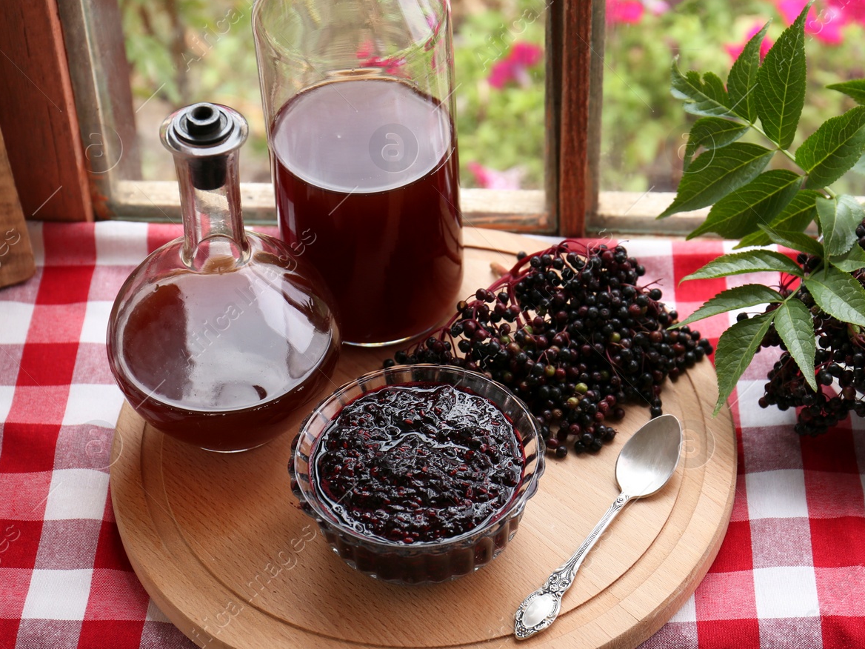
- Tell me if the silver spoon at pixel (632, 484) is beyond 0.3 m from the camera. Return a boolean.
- True
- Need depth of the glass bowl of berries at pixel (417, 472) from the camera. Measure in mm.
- Roughly 702 mm
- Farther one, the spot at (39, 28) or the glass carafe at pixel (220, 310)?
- The spot at (39, 28)
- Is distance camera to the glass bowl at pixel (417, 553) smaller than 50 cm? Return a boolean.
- False
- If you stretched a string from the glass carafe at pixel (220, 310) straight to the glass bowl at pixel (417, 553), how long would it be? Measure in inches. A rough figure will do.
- Roughly 5 in
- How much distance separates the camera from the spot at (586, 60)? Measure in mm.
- Roughly 855 mm
